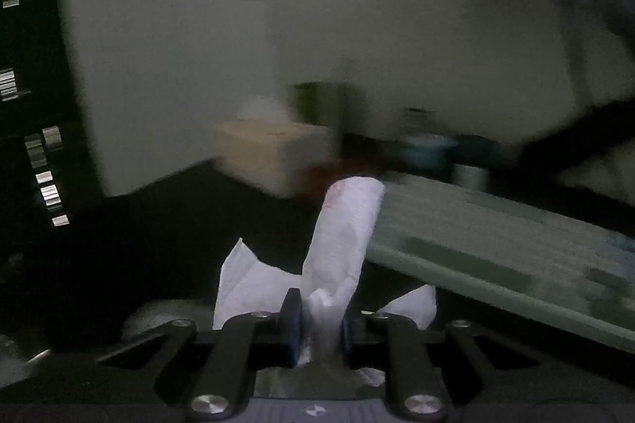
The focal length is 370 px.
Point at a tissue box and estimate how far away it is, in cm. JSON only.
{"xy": [268, 155], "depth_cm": 44.9}
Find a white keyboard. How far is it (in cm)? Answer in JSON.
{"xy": [568, 273], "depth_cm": 25.5}
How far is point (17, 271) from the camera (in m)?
0.34
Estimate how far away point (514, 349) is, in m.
0.07
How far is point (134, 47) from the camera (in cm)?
88.1
